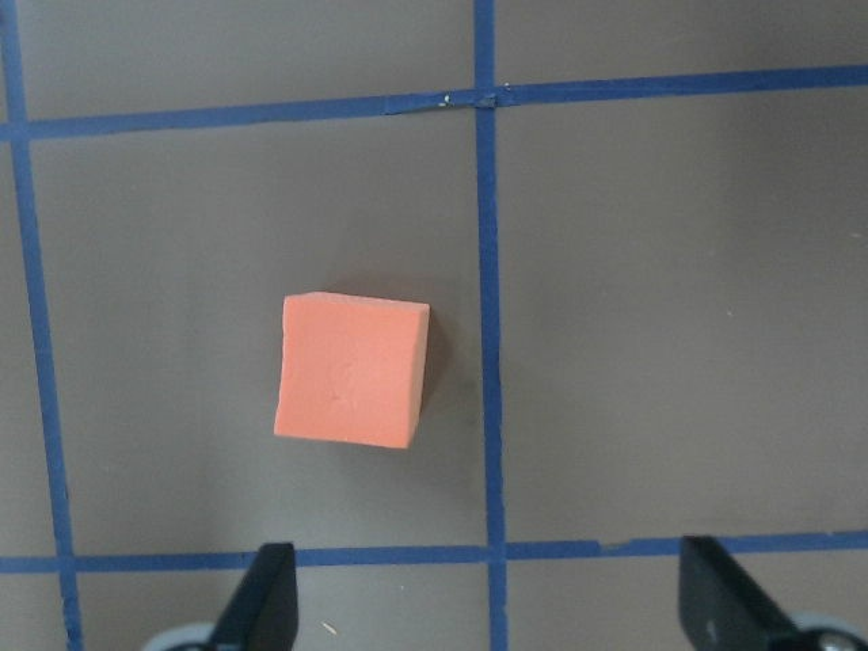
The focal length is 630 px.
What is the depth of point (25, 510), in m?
0.35
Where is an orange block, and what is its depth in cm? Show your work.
Pixel: (354, 349)
Edge pixels: (342, 440), (358, 297)
Size in pixels = √((358 − 342)² + (440 − 297)²) = 144 px
Real size ≈ 6.2 cm
Distance = focal length × real size ÷ size in pixels = 630 × 6.2 ÷ 144 = 27.1 cm
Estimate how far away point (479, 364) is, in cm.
32.7
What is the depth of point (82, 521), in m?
0.35
